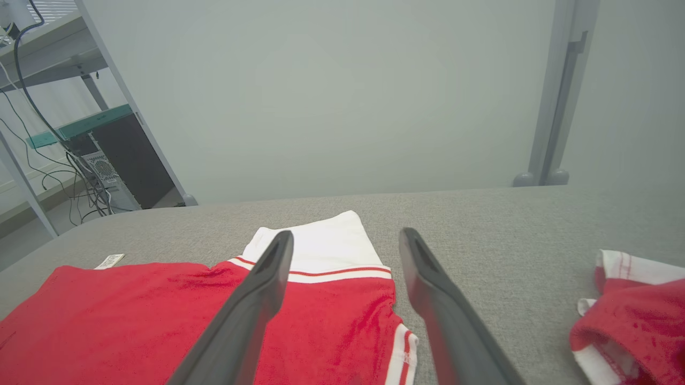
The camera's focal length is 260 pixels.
[request] Which is closer to where the photo was taken from, the surface at (459, 366) or the surface at (65, 85)?
[reply] surface at (459, 366)
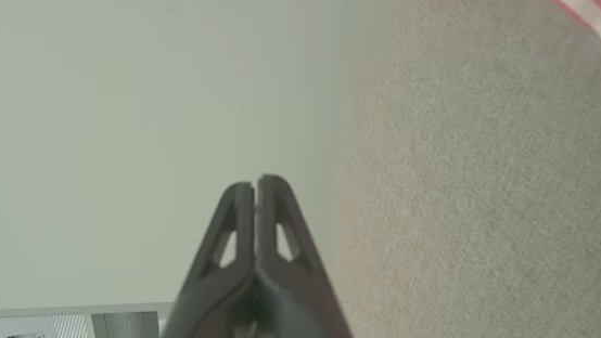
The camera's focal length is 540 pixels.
[request] Which is closer to where the photo was taken from, the surface at (405, 65) or the surface at (494, 24)?
[reply] surface at (494, 24)
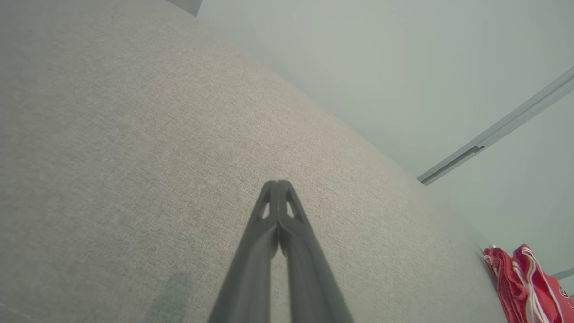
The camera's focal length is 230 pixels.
[request] Which is closer to where the photo was taken from, the surface at (342, 194) or the surface at (227, 124)?
[reply] surface at (227, 124)
